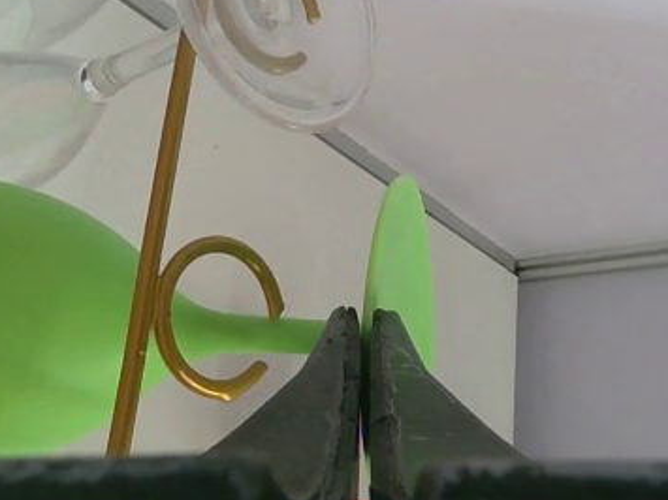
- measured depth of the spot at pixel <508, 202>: 90 cm
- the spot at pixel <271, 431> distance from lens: 9 cm
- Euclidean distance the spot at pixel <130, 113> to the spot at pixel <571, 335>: 72 cm
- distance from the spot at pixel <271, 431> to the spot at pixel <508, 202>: 85 cm
